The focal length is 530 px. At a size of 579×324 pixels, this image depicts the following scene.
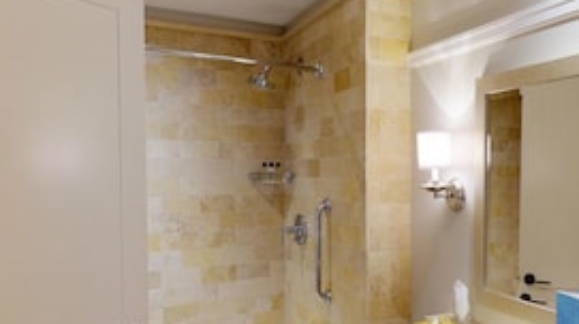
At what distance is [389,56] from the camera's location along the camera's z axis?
2.60m

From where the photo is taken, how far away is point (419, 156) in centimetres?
234

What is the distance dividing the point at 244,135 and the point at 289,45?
69 centimetres

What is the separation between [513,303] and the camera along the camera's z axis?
1.88 m

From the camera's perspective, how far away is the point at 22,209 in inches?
83.5

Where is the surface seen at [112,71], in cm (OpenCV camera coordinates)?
(-64, -35, 236)

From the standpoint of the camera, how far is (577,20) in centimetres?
158

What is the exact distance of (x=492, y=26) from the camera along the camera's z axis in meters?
1.95

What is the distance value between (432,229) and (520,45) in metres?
0.98

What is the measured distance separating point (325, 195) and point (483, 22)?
1459mm

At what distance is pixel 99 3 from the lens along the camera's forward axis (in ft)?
7.66

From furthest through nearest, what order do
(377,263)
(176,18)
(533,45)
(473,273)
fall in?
(176,18), (377,263), (473,273), (533,45)

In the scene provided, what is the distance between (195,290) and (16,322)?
1751 millimetres

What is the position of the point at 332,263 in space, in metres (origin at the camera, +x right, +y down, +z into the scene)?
(0.26, 0.57, 3.02)

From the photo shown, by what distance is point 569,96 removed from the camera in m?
1.63

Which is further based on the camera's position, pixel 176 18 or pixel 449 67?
pixel 176 18

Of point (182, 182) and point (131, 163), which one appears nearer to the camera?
point (131, 163)

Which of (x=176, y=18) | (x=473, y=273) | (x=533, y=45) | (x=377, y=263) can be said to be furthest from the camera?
(x=176, y=18)

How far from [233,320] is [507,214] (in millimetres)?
2419

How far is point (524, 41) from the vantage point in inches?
71.8

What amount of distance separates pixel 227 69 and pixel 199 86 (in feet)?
0.70

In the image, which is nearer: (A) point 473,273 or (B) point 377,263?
(A) point 473,273

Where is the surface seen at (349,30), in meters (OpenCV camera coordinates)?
(0.33, -0.67, 2.79)
